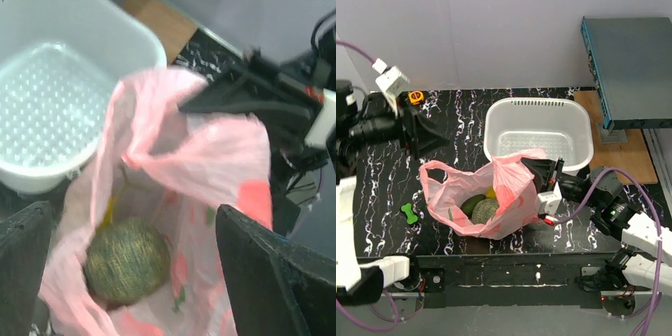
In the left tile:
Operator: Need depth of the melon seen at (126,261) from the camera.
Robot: 45.0 centimetres
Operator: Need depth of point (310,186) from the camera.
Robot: 77.5 centimetres
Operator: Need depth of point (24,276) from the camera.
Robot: 11.2 centimetres
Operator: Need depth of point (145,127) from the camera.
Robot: 33.5 centimetres
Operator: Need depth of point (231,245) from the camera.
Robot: 12.6 centimetres
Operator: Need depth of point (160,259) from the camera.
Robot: 45.6 centimetres
